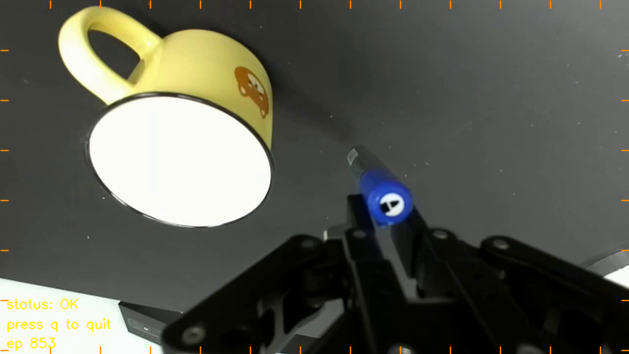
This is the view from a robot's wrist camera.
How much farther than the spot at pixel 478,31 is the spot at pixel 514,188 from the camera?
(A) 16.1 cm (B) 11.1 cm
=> B
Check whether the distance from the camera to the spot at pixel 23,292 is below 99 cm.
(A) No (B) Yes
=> B
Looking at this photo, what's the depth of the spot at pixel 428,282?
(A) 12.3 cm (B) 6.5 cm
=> A
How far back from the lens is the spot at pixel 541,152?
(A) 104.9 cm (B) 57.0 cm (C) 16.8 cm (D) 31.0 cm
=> D
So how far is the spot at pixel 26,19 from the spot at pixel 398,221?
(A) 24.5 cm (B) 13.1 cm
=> A
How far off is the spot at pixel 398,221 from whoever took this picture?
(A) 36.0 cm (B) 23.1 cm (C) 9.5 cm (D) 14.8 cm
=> D
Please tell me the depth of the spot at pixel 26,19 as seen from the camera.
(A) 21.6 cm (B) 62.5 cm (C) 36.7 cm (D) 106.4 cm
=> A
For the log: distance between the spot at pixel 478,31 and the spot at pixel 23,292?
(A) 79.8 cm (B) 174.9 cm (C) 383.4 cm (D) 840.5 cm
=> A
